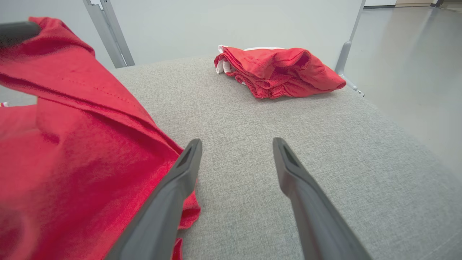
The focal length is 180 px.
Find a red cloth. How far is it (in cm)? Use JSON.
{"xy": [279, 72], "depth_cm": 24.4}
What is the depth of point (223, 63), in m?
0.300
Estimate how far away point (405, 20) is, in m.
2.469
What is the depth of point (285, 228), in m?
0.144
